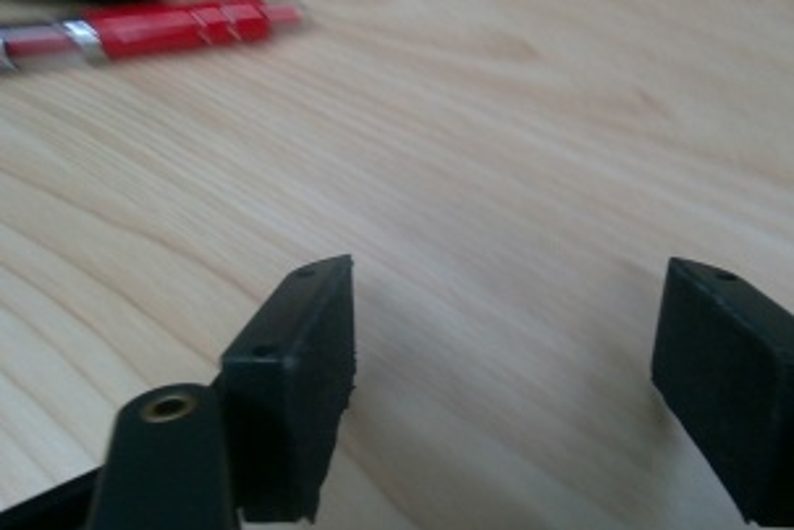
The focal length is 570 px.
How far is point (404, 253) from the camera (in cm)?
12.4
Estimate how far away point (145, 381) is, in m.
0.11
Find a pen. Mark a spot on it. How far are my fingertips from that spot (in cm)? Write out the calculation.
Where the fingertips would meet: at (494, 308), depth ≈ 11.2 cm
Pen: at (113, 32), depth ≈ 14.9 cm
Forward = object depth - fingertip depth = 14.9 - 11.2 = 3.7 cm
Right of the fingertips ≈ -9.7 cm
Down from the fingertips ≈ -7.0 cm
Total distance = √(forward² + right² + down²) = √(3.7² + (-9.7)² + (-7.0)²) = 12.5 cm
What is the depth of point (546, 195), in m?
0.13
